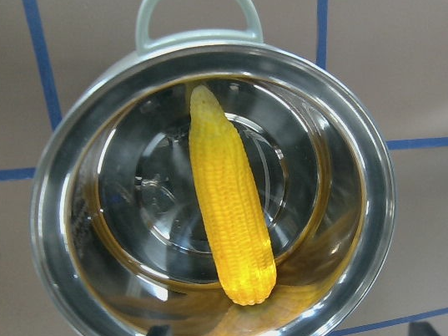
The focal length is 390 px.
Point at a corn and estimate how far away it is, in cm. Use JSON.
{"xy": [225, 187], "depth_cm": 28.5}
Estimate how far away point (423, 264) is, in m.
0.473
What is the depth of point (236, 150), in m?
0.283
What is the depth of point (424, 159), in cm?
41.9
